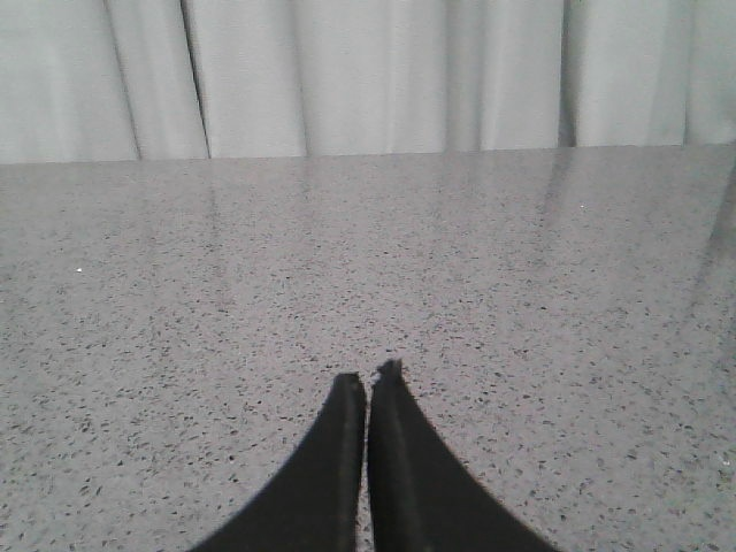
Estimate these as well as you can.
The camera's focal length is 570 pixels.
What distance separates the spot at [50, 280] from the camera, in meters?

Roughly 0.360 m from the viewpoint.

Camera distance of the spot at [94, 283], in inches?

I'd say 13.9 in.

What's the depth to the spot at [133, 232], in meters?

0.430 m.

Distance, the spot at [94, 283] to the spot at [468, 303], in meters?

Just about 0.229 m.

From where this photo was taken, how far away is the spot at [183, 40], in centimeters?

Looks like 55.0 cm.

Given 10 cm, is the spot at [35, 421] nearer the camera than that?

no

